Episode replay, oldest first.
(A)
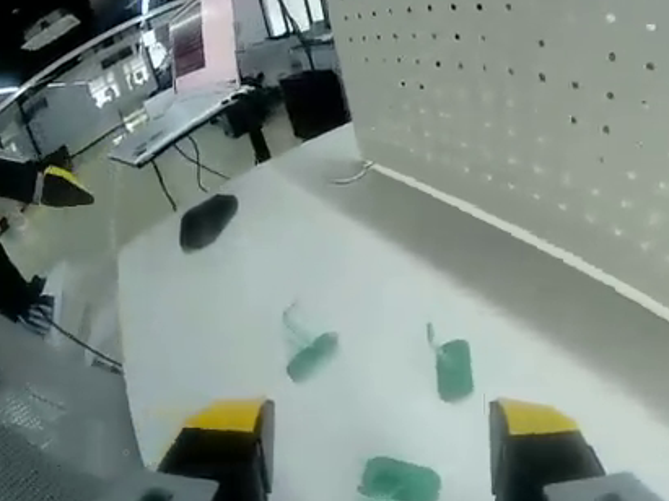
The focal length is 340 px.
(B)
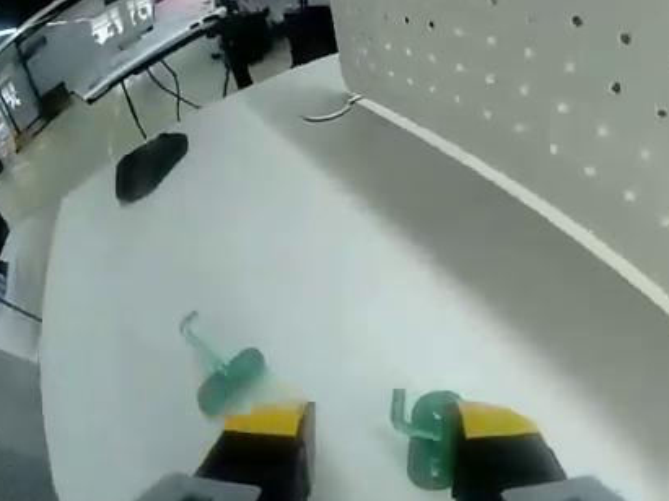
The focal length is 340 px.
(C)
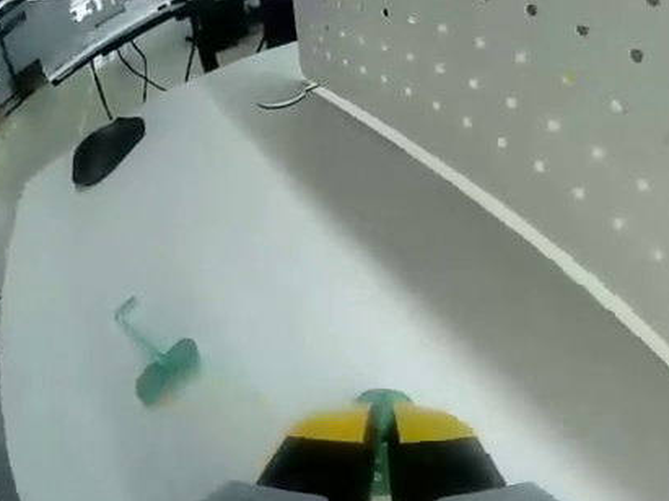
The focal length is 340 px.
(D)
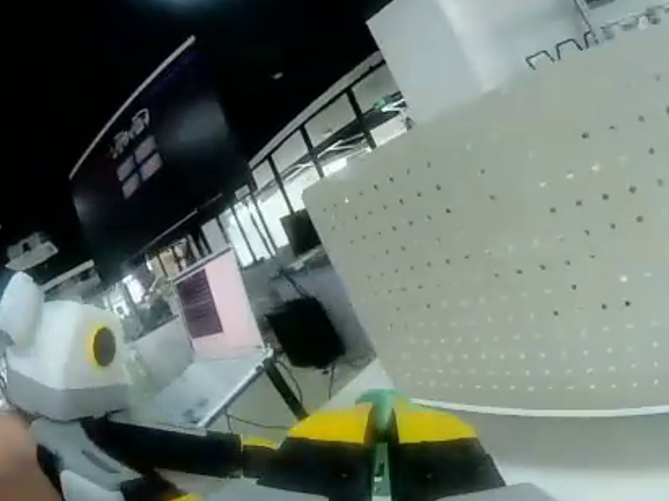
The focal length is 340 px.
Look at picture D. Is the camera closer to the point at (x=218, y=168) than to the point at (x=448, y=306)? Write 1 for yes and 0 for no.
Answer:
0
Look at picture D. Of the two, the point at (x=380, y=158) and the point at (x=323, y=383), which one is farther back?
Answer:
The point at (x=323, y=383), by depth.
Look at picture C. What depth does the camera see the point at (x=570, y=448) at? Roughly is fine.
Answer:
11 cm.
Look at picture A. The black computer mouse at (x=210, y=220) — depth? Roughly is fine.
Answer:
That's 43 cm.
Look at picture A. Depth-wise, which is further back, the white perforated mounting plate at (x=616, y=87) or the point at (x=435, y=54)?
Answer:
It would be the point at (x=435, y=54).
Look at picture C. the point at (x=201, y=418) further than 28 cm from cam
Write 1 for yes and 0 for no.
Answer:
0
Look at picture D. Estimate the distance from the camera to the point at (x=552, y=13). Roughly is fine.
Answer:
Maybe 174 cm.
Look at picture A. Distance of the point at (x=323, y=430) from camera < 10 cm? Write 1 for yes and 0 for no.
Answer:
0
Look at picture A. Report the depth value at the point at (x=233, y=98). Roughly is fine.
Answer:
I'd estimate 58 cm.
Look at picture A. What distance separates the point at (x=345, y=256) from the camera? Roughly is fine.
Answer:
Estimated at 33 cm.
